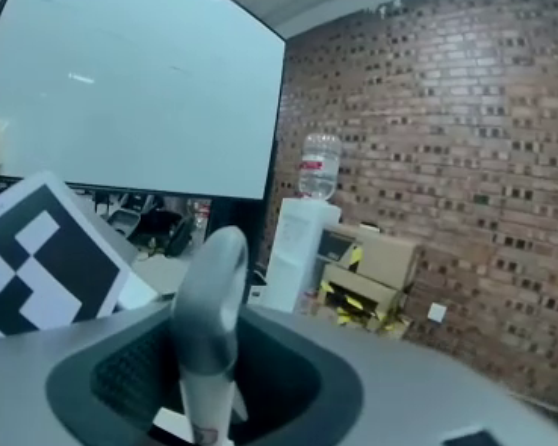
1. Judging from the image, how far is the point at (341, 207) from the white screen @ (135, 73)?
around 155.7 centimetres
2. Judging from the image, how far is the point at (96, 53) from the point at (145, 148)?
around 34.0 centimetres
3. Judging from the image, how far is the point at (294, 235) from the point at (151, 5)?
around 142.3 centimetres
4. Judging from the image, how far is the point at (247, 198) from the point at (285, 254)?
around 62.9 centimetres
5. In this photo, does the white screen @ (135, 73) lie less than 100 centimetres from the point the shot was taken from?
yep
